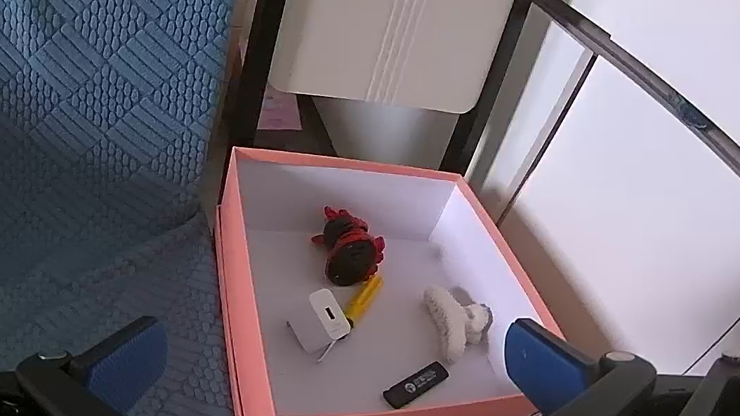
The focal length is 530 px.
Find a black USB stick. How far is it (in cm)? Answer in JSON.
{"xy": [415, 384], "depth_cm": 53.1}
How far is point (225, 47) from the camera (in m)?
0.530
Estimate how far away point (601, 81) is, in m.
0.614
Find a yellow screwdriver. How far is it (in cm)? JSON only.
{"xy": [363, 301], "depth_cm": 60.2}
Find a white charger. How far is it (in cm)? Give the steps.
Pixel: (321, 324)
Opposite edges: (302, 303), (336, 342)
Apparent size = sqrt((336 - 302)**2 + (342 - 303)**2) = 52 px
Actual size ~ 5.2 cm
Depth = focal length * actual size / apparent size = 530 * 5.2 / 52 = 53.0 cm
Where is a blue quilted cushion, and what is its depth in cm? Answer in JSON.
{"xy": [71, 41], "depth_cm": 46.9}
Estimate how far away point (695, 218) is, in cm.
49.5
